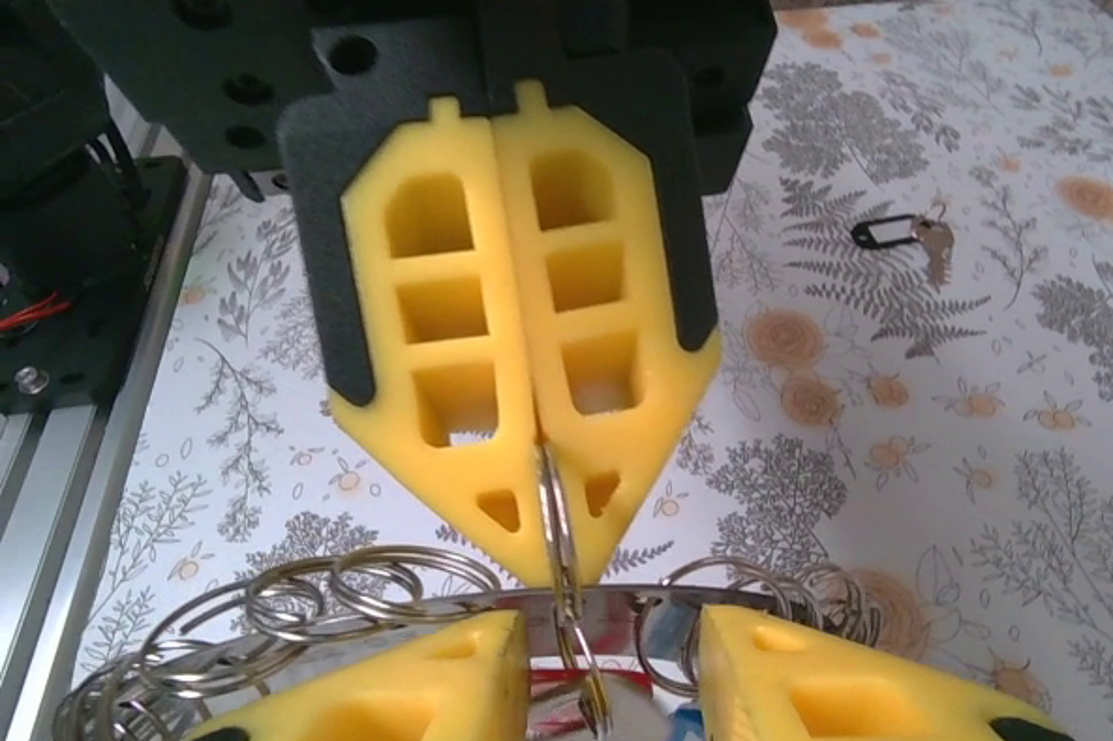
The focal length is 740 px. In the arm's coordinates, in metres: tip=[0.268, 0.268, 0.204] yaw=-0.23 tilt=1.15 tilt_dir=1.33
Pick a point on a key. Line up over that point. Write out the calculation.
Key: at (935, 237)
Going straight down, the gripper lands: below the image
Gap right in the image ≈ 0.198 m
Gap up in the image ≈ 0.300 m
Image right, in the arm's axes = (cos(yaw), sin(yaw)) = (cos(-0.23), sin(-0.23)) = (0.974, -0.228)
Image up, in the arm's axes = (-sin(yaw), cos(yaw)) = (0.228, 0.974)
Move = gap right × image right + gap up × image up = 0.198 × (0.974, -0.228) + 0.300 × (0.228, 0.974) = (0.261, 0.247) m
Target = tip + move = (0.268, 0.268) + (0.261, 0.247) = (0.529, 0.515) m
Length of the move = √(0.261² + 0.247²) = 0.359 m
Lined up already (within 0.02 m)? 0.359 ≥ 0.02, so no
